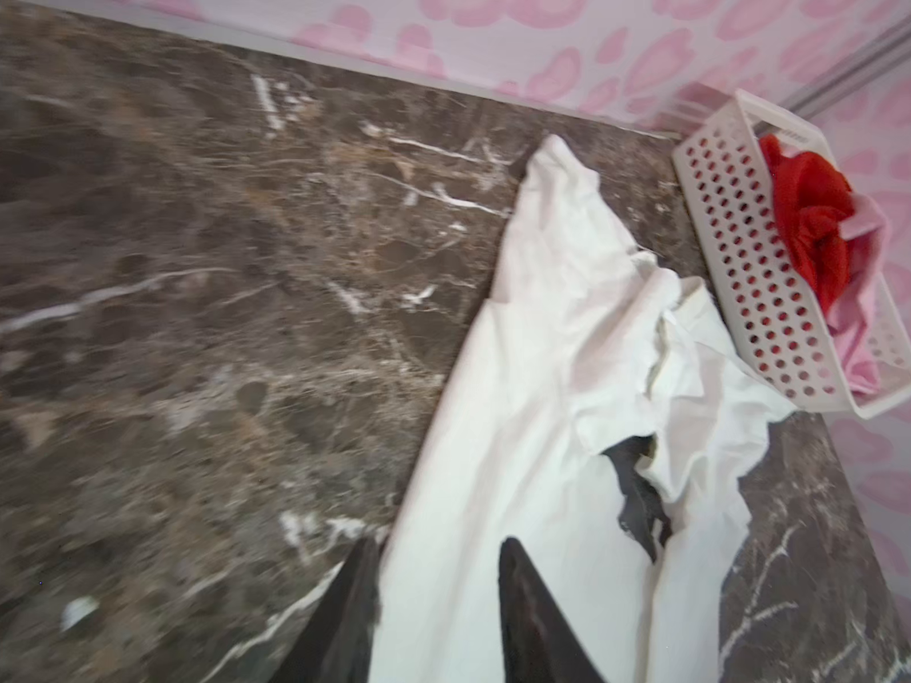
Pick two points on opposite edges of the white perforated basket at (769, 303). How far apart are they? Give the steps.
Actual size ≈ 32.3 cm
Edges: (723, 106), (851, 410)
Size in pixels = √((851 − 723)² + (410 − 106)²) = 330 px
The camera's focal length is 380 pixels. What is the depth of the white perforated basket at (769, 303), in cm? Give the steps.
Depth = focal length × actual size ÷ size in pixels = 380 × 32.3 ÷ 330 = 37.2 cm
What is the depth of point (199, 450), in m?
0.190
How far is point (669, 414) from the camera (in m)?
0.349
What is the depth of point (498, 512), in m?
0.255
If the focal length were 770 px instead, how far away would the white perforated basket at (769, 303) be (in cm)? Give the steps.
Depth = focal length × actual size ÷ size in pixels = 770 × 32.3 ÷ 330 = 75.4 cm
